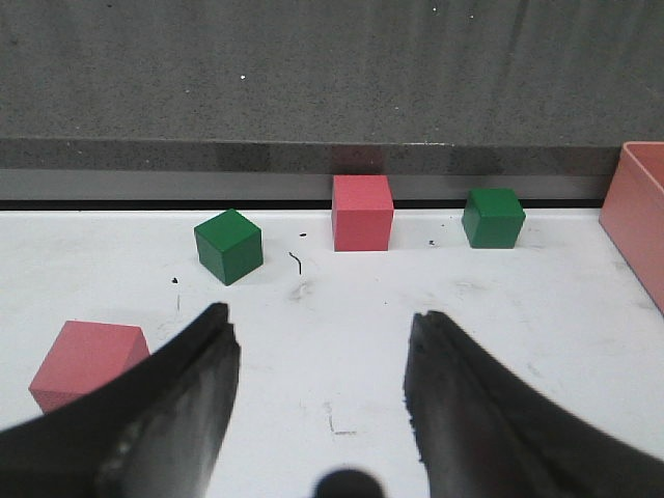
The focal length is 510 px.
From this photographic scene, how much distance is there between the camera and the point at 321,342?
463 mm

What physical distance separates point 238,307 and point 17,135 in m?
0.288

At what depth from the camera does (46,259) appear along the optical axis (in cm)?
52.4

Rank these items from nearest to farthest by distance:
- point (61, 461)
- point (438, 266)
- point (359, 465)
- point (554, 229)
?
point (61, 461) < point (359, 465) < point (438, 266) < point (554, 229)

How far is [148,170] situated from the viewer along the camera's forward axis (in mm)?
558

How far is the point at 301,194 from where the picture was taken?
59.4 cm

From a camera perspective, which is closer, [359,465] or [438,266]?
[359,465]

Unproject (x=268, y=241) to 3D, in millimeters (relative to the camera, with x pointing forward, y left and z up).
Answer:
(560, 71, -17)

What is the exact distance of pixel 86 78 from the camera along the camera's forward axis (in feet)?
2.034

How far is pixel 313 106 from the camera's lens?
0.599m

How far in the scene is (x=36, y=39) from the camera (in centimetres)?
69.3

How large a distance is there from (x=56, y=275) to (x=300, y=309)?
9.66 inches

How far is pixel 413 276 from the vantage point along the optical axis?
1.744ft

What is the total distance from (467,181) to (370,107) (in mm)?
143

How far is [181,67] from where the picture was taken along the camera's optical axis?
25.78 inches

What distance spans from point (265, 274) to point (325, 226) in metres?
0.098

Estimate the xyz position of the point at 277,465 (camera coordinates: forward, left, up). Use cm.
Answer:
(38.0, 4.1, -17.7)

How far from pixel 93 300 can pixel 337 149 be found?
0.934 ft

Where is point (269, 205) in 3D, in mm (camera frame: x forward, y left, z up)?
(603, 75, 24)

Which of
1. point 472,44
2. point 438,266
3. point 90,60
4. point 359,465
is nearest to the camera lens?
point 359,465

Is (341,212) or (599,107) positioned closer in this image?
(341,212)

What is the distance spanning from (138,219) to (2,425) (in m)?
0.248

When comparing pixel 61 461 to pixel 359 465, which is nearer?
pixel 61 461
